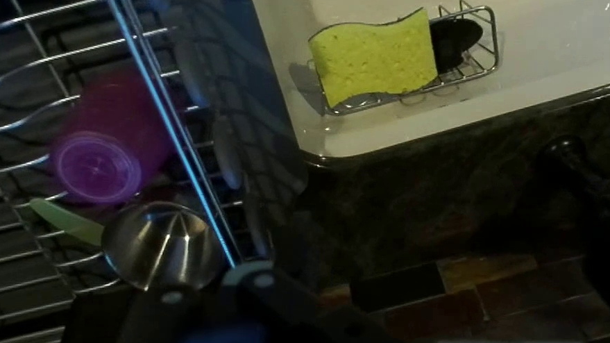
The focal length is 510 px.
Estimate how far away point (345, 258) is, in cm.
55.2
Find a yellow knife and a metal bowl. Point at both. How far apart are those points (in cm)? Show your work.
Yellow knife: pixel (67, 222), depth ≈ 39.1 cm
Metal bowl: pixel (161, 247), depth ≈ 41.6 cm
Gap in the image plane ≈ 6.6 cm
Depth gap = 41.6 − 39.1 = 2.5 cm
Distance = √(gap in the image plane² + depth gap²) = √(6.6² + 2.5²) = 7.1 cm
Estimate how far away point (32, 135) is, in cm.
41.4
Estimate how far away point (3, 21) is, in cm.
36.2
